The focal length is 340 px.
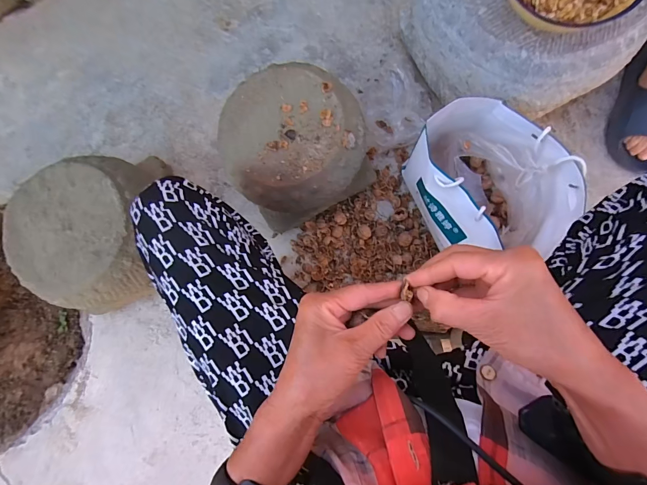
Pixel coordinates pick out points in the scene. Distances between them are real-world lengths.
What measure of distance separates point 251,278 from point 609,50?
0.579m

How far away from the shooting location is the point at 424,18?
55.6 cm

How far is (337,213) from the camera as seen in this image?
710 millimetres

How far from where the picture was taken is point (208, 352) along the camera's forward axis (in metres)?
0.363

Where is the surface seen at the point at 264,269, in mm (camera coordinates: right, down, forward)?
(-71, 32, 407)

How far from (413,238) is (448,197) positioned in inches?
6.62

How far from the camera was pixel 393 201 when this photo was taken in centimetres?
70.2

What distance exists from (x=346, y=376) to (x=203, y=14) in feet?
2.904

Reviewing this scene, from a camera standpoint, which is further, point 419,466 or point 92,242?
point 92,242

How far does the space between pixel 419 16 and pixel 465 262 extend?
1.714 feet

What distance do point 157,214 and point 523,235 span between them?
0.523m

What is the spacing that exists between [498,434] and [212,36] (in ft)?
2.962

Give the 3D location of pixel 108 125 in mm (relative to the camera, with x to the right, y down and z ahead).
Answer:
(-512, -278, 806)

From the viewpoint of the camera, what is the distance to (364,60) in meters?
0.741

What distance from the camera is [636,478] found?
0.199 m

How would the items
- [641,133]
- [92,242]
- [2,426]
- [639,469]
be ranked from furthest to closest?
[2,426]
[641,133]
[92,242]
[639,469]

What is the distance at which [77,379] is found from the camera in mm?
744

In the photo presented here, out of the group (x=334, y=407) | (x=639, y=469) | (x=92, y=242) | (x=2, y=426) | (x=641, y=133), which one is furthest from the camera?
(x=2, y=426)

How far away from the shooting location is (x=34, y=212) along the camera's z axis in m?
0.587

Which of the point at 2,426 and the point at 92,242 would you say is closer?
the point at 92,242

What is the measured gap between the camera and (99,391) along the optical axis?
72.6 cm

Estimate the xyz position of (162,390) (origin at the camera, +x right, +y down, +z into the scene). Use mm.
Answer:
(-344, 317, 724)
